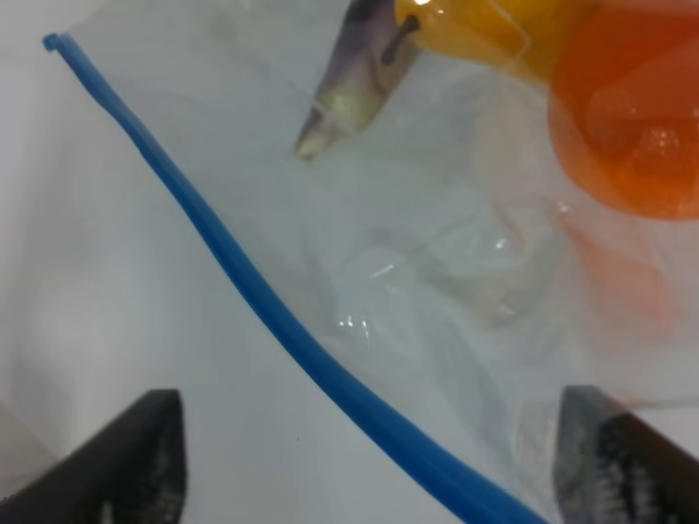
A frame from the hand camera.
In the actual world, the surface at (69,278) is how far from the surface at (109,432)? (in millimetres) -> about 418 millimetres
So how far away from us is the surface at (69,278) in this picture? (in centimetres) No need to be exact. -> about 48 centimetres
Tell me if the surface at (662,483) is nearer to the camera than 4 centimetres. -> no
